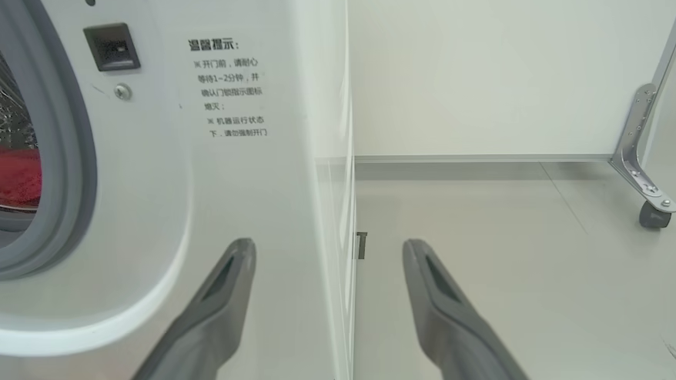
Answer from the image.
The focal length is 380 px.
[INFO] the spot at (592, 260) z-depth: 28.8in
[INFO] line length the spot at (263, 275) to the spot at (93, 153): 5.2in
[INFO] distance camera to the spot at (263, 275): 9.9in
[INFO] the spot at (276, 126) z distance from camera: 7.8in
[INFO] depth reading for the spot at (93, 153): 9.1in
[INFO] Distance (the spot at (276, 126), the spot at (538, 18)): 30.3in
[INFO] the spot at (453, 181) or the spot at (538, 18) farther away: The spot at (453, 181)
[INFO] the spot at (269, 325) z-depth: 11.1in
